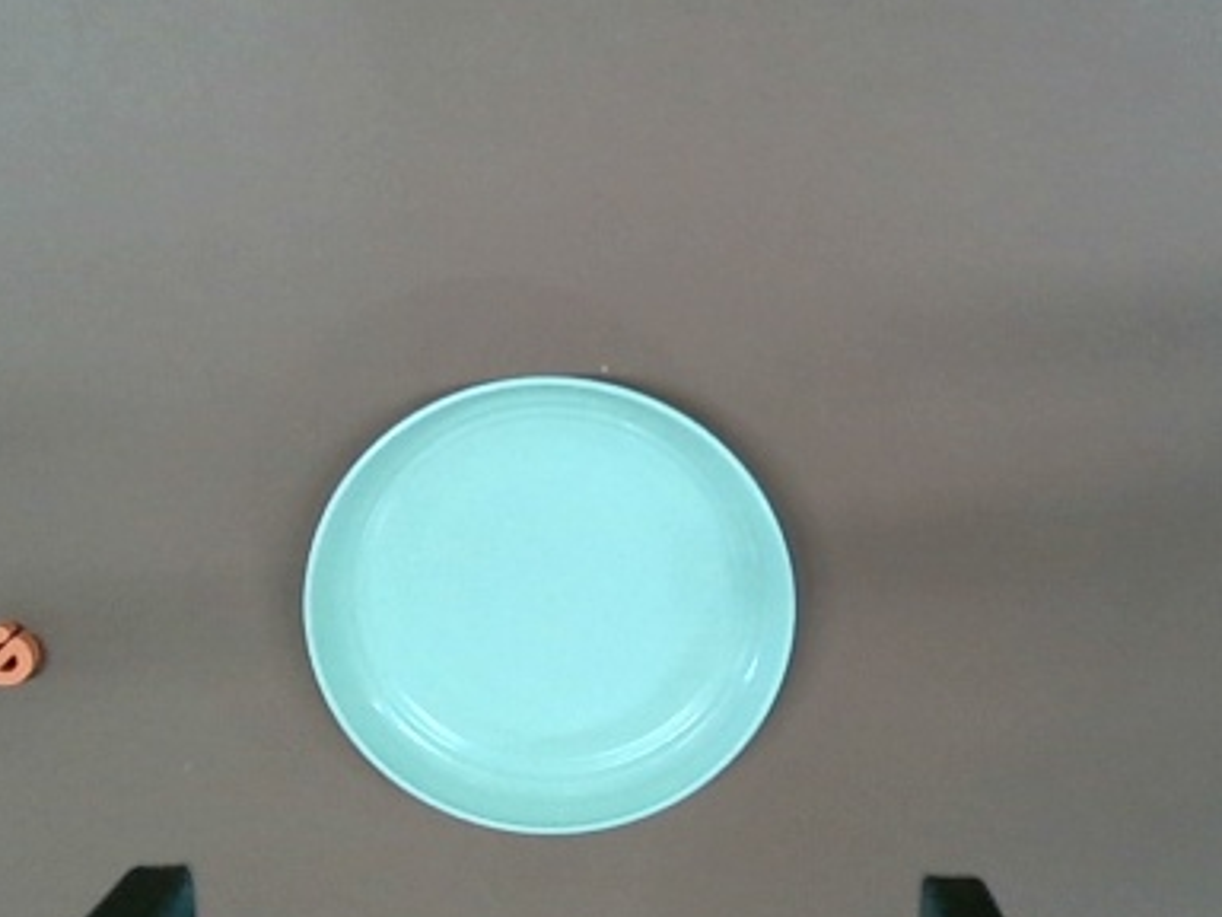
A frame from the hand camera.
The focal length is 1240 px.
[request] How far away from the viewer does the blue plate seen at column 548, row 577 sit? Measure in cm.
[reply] about 50.7 centimetres
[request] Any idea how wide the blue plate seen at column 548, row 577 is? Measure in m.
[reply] about 0.190 metres
